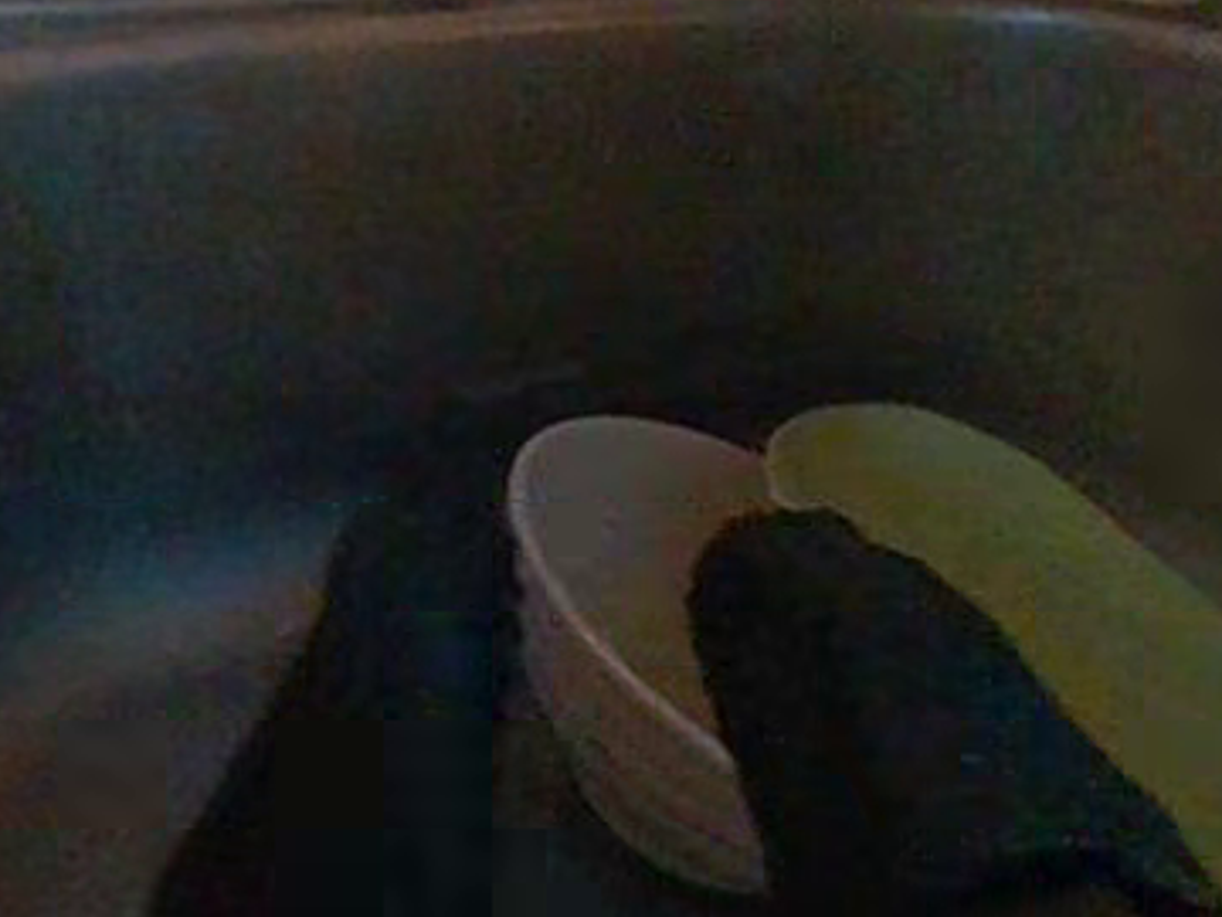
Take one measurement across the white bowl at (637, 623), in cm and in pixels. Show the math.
True span ~ 11.2 cm
Edges: (633, 848), (641, 421)
Span in the image = sqrt((641 - 633)**2 + (848 - 421)**2) = 427 px
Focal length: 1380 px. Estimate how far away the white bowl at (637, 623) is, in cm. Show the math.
Distance = focal length * true span / span in the image = 1380 * 11.2 / 427 = 36.2 cm
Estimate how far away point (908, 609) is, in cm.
8.0
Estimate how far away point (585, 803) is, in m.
0.336
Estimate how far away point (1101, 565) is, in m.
0.396
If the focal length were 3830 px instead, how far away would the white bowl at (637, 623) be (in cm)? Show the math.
Distance = focal length * true span / span in the image = 3830 * 11.2 / 427 = 100.5 cm
